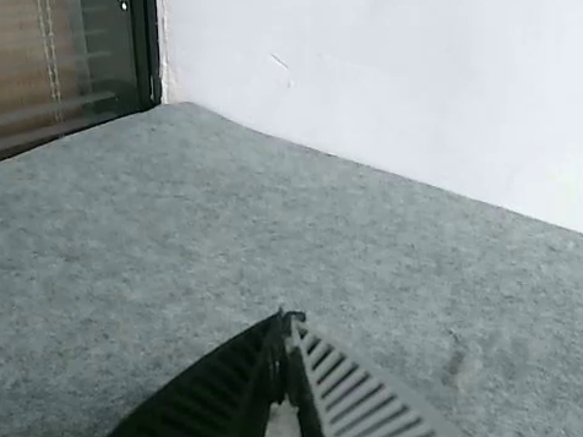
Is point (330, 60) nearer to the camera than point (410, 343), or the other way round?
point (410, 343)
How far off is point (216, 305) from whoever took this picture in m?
roughly 0.332 m
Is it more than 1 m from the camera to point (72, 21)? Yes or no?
no
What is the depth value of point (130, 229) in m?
roughly 0.395 m
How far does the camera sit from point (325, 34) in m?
roughly 0.487 m
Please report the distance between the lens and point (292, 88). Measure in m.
roughly 0.526 m
